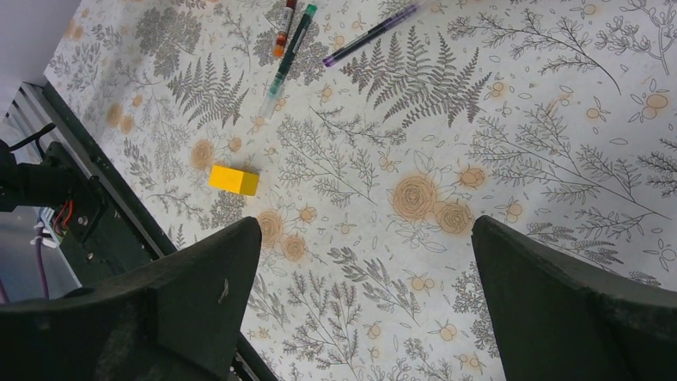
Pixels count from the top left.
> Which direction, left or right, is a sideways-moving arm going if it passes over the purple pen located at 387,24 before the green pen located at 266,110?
left
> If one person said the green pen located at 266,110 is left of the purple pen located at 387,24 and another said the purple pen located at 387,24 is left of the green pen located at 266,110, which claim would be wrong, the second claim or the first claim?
the second claim
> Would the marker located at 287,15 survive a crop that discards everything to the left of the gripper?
no
